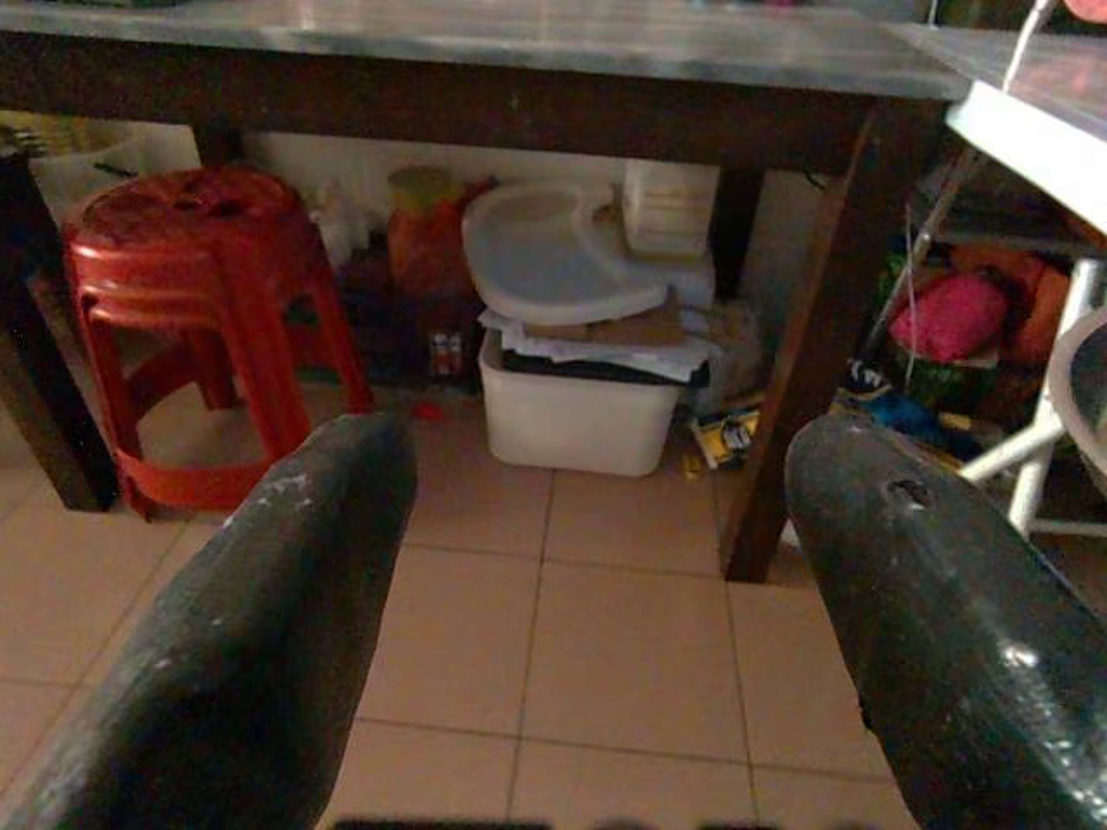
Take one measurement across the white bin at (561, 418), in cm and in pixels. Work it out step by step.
Real size ≈ 28.0 cm
Opposite edges: (484, 403), (664, 440)
Size in the image = √((664 - 484)² + (440 - 403)²) = 184 px
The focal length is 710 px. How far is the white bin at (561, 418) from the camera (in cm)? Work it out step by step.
Distance = focal length × real size / size in the image = 710 × 28.0 / 184 = 108.0 cm
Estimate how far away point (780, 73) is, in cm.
57.3
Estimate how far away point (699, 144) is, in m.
0.617
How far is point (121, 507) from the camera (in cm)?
106.0
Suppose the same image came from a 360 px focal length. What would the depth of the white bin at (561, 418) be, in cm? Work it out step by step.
Distance = focal length × real size / size in the image = 360 × 28.0 / 184 = 54.8 cm
